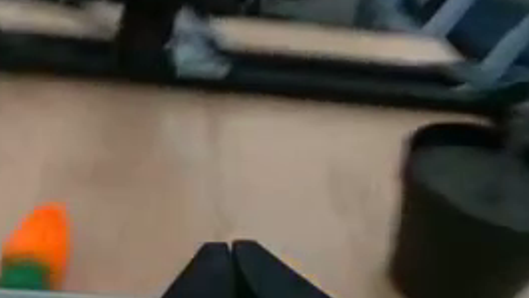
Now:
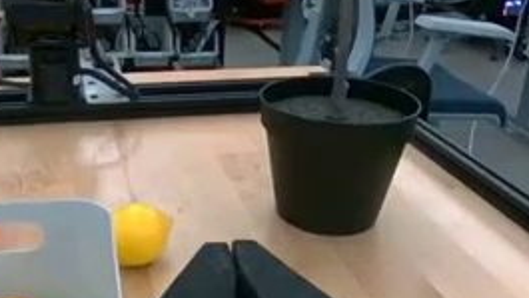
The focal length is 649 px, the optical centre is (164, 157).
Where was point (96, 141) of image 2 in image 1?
[184, 123]
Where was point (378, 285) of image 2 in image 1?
out of view
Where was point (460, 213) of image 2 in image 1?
out of view
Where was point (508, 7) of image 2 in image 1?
out of view
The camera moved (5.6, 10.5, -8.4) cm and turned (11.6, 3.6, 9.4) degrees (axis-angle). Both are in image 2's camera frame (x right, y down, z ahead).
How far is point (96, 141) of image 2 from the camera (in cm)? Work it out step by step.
In image 1: (184, 123)
Lens distortion: small
Corrected for the turn = (184, 123) rotated by (-11.6, -3.6, -9.4) degrees = (148, 255)
Disparity in y = 255 - 141 = 114 px
Pixels from centre = 255 - 157 = 98 px
Depth = (focal length · move down - pixels from centre · move ahead) / disparity = (649 · 10.5 - 98 · (-8.4)) / 114 = (6814.5 - (-823.2)) / 114 = 7637.7 / 114 = 67.0 cm
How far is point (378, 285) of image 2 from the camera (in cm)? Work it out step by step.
In image 1: out of view, so can't triangulate
Depth ≈ 43.3 cm
